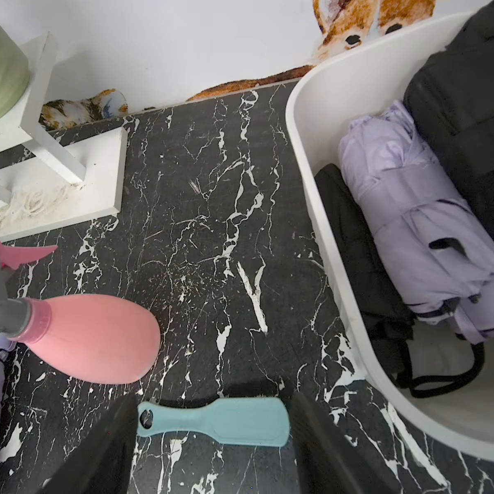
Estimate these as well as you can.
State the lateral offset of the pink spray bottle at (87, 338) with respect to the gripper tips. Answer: 11.0 cm to the left.
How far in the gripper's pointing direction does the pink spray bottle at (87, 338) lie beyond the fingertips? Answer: About 11.6 cm.
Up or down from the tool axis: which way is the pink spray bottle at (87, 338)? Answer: Down.
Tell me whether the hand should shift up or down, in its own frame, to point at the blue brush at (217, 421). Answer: Down.
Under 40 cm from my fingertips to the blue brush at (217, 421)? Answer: Yes.
